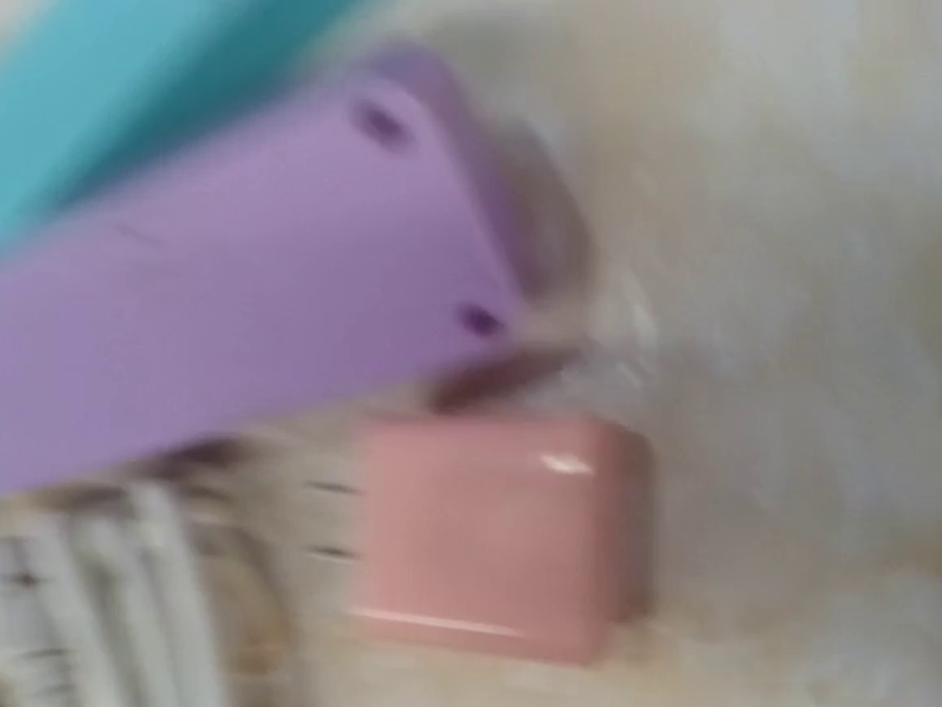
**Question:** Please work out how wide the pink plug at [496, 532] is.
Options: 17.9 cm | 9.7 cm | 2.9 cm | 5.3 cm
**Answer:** 5.3 cm

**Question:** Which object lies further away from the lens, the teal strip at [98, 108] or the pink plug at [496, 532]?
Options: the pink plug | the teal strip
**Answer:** the teal strip

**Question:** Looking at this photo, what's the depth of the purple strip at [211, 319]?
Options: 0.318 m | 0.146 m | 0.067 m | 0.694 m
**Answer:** 0.146 m

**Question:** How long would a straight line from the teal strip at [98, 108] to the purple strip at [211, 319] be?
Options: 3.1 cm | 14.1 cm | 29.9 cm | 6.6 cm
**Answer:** 6.6 cm

